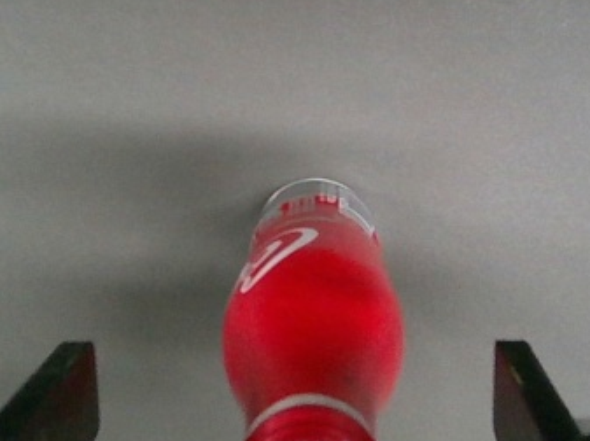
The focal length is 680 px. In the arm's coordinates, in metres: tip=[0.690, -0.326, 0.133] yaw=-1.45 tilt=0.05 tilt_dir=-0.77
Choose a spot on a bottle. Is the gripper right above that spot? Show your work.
Bottle: at (309, 392)
Spot straight below the gripper: (287, 353)
Error right in the image ~ 0.004 m
Error up in the image ~ 0.002 m
Image right, in the arm's axes = (cos(yaw), sin(yaw)) = (cos(-1.45), sin(-1.45)) = (0.121, -0.993)
Image up, in the arm's axes = (-sin(yaw), cos(yaw)) = (0.993, 0.121)
Move = error right * image right + error up * image up = 0.004 * (0.121, -0.993) + 0.002 * (0.993, 0.121) = (0.002, -0.004) m
Target = tip + move = (0.690, -0.326) + (0.002, -0.004) = (0.692, -0.330) m
Distance to move = sqrt(0.002**2 + (-0.004)**2) = 0.004 m
Lined up (within 0.02 m)? 0.004 < 0.02, so yes
